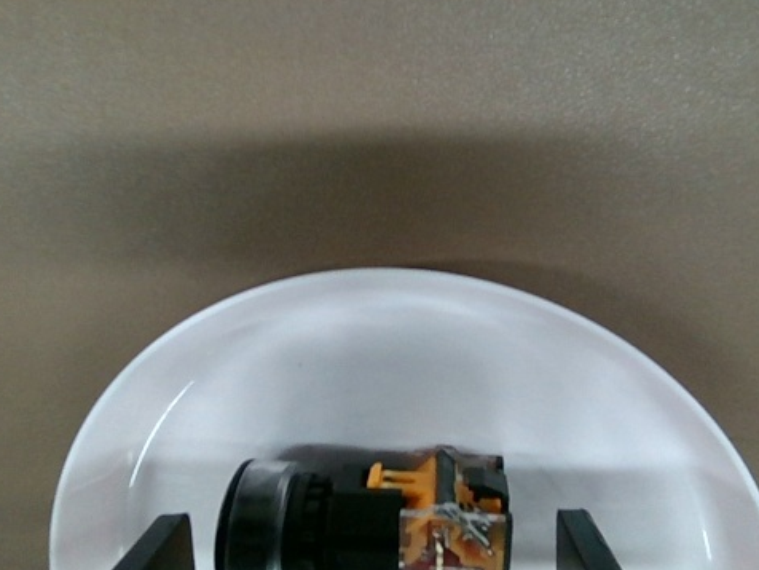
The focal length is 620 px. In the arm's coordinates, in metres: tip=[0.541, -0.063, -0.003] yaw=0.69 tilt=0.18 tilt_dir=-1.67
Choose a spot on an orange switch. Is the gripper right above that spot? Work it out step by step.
Orange switch: pixel (380, 559)
Spot straight below the gripper: (374, 522)
Error right in the picture ≈ 0.005 m
Error up in the picture ≈ 0.003 m
Picture right, in the arm's axes = (cos(yaw), sin(yaw)) = (cos(0.69), sin(0.69)) = (0.771, 0.637)
Picture up, in the arm's axes = (-sin(yaw), cos(yaw)) = (-0.637, 0.771)
Move = error right · picture right + error up · picture up = 0.005 · (0.771, 0.637) + 0.003 · (-0.637, 0.771) = (0.002, 0.005) m
Target = tip + move = (0.541, -0.063) + (0.002, 0.005) = (0.543, -0.058) m
Length of the move = √(0.002² + 0.005²) = 0.005 m
Lined up (within 0.02 m)? 0.005 < 0.02, so yes
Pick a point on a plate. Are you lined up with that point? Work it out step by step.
Plate: pixel (412, 344)
Spot straight below the gripper: (374, 522)
Error right in the picture ≈ 0.010 m
Error up in the picture ≈ 0.049 m
Picture right, in the arm's axes = (cos(yaw), sin(yaw)) = (cos(0.69), sin(0.69)) = (0.771, 0.637)
Picture up, in the arm's axes = (-sin(yaw), cos(yaw)) = (-0.637, 0.771)
Move = error right · picture right + error up · picture up = 0.010 · (0.771, 0.637) + 0.049 · (-0.637, 0.771) = (-0.024, 0.044) m
Target = tip + move = (0.541, -0.063) + (-0.024, 0.044) = (0.517, -0.019) m
Length of the move = √((-0.024)² + 0.044²) = 0.050 m
Lined up (within 0.02 m)? 0.050 ≥ 0.02, so no
